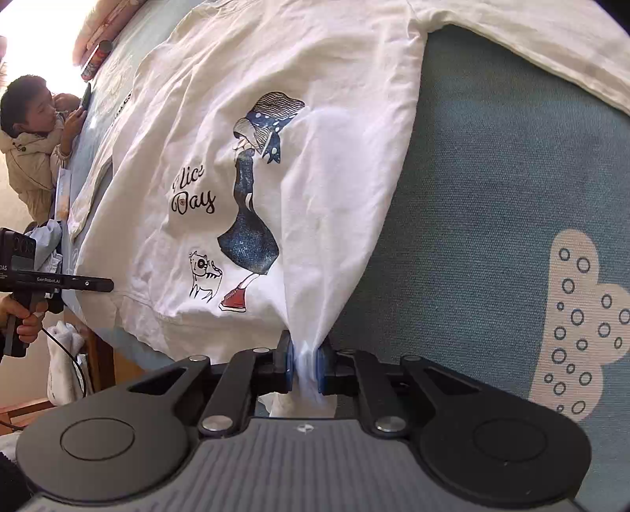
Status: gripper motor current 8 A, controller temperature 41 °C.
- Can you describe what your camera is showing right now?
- A dark gripper is pinching a white long-sleeved top with a cartoon print, which is spread out on a blue-grey fabric surface, while a child and a hand holding another device are visible at the left.
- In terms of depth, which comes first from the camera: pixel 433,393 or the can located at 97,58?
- pixel 433,393
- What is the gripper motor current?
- 8 A
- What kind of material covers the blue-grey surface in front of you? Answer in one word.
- Fabric
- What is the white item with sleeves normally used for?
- Wearing on the upper body
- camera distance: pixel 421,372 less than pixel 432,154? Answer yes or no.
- Yes.
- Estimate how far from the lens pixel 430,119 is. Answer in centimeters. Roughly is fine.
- 17 centimeters or so.
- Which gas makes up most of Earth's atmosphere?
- Nitrogen
